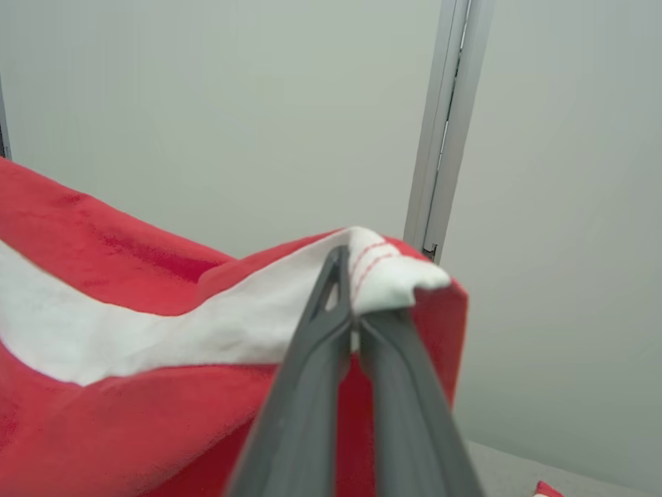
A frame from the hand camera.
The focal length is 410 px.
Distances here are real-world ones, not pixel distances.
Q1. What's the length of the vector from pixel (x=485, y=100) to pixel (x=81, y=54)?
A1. 0.761 m

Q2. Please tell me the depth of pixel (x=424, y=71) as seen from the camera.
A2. 0.575 m

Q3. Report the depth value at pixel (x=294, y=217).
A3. 0.737 m

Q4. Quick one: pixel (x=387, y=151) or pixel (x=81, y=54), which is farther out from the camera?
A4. Pixel (x=81, y=54)

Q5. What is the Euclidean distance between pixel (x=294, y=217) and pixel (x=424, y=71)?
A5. 0.327 m

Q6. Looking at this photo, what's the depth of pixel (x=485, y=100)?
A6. 0.557 m

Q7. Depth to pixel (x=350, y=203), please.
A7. 0.686 m

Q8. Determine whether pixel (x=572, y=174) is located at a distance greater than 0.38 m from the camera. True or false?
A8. True

